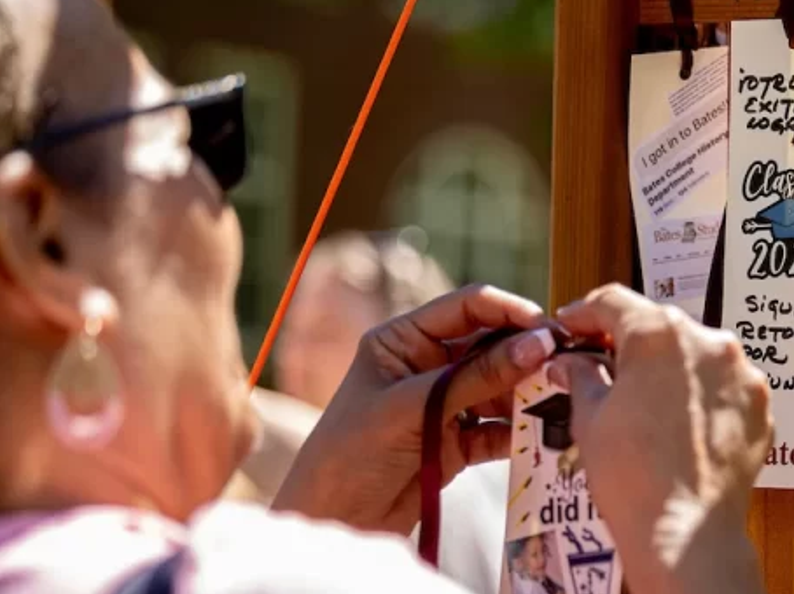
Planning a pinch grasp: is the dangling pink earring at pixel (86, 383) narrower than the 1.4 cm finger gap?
no

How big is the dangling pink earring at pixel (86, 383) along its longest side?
5.8 cm

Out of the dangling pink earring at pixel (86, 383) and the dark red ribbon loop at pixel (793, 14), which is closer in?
the dangling pink earring

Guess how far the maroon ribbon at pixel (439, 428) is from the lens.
110.1 cm

